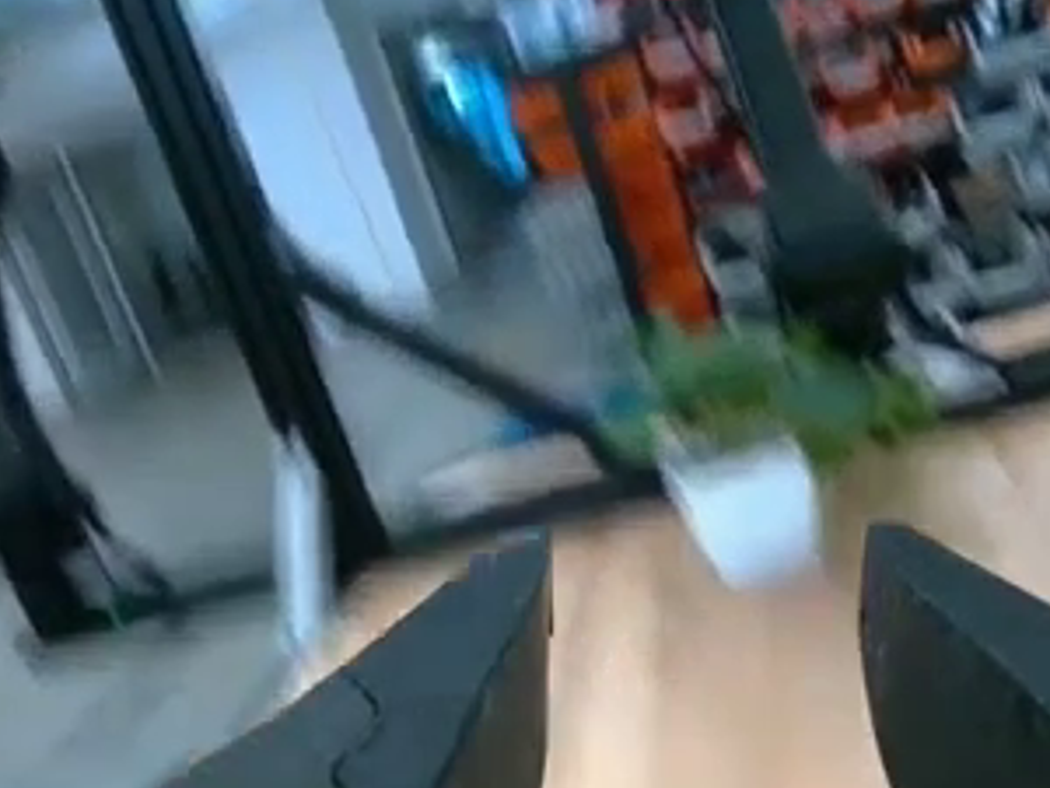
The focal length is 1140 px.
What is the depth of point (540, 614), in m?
0.089
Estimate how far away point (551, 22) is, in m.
2.590
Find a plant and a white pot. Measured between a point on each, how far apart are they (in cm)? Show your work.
Plant: at (747, 386), depth ~ 56.6 cm
White pot: at (747, 506), depth ~ 56.4 cm
Difference across the image ~ 5.9 cm
Depth difference = 56.6 - 56.4 = 0.2 cm
Straight-line distance = sqrt(difference across the image**2 + depth difference**2) = sqrt(5.9**2 + 0.2**2) = 5.9 cm
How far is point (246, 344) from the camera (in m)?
0.716
